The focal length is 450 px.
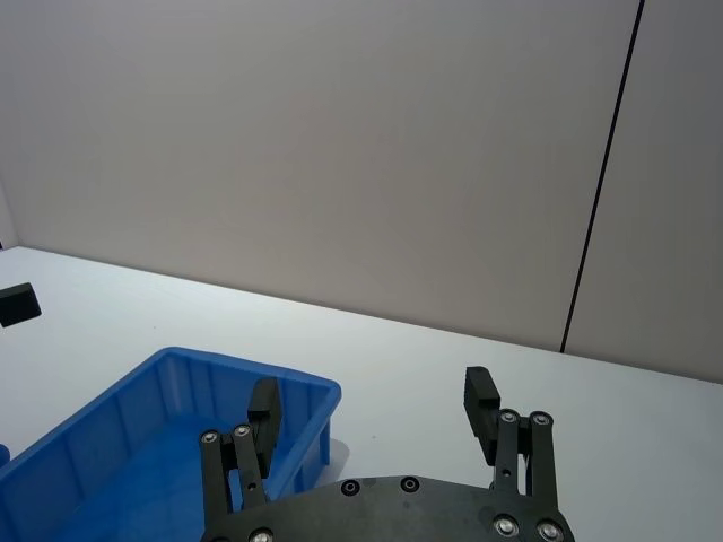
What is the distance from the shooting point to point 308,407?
0.375 metres

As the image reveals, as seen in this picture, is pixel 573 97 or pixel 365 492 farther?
pixel 573 97

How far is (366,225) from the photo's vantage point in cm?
62.8

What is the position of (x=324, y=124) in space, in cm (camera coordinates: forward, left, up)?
(59.7, 5.3, 19.8)

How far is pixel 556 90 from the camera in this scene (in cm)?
51.6

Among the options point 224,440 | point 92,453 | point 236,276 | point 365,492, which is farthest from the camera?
point 236,276

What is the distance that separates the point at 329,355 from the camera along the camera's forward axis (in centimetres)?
53.5

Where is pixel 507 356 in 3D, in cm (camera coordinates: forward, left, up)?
(54.7, -17.8, -10.5)

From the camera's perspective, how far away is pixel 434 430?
0.420 meters

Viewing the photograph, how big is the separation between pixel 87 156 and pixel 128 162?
0.081 meters

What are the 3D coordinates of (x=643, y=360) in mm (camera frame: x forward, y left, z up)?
(573, -364, -116)

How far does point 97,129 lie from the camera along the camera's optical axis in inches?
27.36

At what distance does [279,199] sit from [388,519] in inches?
23.05

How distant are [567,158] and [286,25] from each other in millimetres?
390

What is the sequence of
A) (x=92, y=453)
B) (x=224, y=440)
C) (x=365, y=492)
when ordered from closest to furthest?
(x=365, y=492), (x=224, y=440), (x=92, y=453)

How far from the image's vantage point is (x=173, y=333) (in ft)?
1.861

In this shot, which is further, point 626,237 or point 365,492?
point 626,237

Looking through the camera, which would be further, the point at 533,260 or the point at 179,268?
the point at 179,268

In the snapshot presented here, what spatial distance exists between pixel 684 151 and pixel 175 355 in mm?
583

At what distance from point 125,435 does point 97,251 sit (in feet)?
1.743

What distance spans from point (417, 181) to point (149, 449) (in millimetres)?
434

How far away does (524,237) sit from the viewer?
1.896 feet

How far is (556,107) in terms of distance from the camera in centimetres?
52.3
